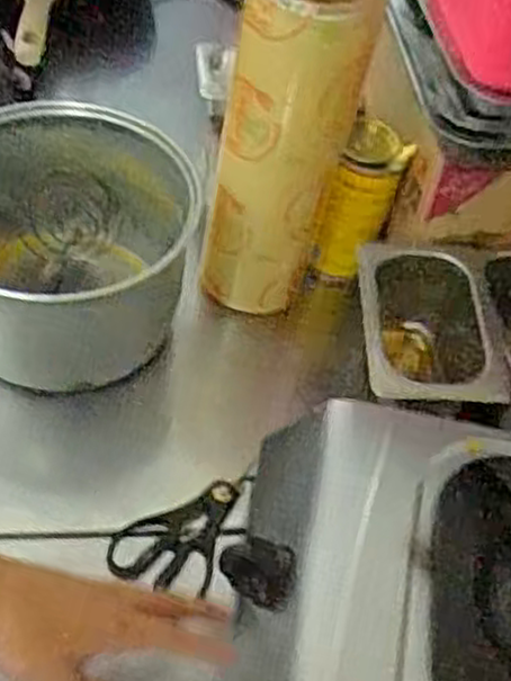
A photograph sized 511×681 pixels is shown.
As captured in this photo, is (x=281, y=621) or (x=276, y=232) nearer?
(x=281, y=621)

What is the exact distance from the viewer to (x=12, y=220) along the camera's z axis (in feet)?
2.738

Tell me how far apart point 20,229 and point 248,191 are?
0.244 metres

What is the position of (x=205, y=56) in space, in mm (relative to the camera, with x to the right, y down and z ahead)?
(-57, -310, 949)

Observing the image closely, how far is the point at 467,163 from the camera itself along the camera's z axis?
2.438ft

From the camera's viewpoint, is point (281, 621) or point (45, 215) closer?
point (281, 621)

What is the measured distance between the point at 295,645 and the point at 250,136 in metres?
0.403

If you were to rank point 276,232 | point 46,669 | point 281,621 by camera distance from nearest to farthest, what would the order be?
point 46,669 < point 281,621 < point 276,232

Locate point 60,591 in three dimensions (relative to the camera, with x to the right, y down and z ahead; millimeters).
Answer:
(-117, 150, 488)

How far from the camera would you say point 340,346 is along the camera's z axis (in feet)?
2.771

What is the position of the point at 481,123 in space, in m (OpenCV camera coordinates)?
(0.175, -0.169, 0.702)

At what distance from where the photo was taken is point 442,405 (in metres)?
0.697

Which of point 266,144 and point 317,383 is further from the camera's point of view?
point 317,383

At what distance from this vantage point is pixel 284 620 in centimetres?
58.0

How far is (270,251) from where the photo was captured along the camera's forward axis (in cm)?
78.2

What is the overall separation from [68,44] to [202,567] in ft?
2.415

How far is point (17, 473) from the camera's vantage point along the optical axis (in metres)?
0.837

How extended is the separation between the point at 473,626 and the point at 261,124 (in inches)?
16.15

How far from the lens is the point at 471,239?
2.626 feet

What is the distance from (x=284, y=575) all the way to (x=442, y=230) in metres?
0.362

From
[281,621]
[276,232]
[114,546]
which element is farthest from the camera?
[276,232]

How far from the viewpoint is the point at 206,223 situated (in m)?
0.801

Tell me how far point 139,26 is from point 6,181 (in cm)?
40.3
